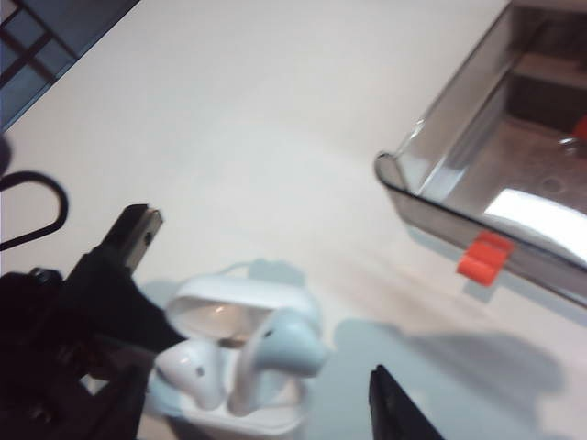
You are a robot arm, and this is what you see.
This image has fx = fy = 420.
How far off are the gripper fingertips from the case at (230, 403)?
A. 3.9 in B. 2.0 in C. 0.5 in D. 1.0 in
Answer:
C
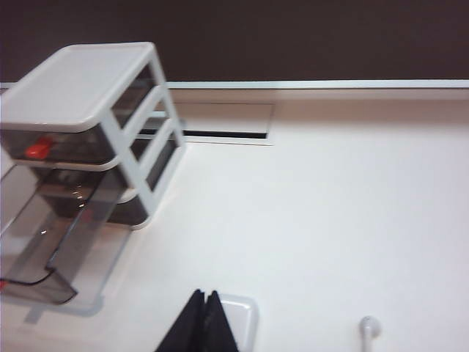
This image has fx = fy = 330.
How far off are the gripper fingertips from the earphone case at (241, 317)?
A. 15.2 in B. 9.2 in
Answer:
B
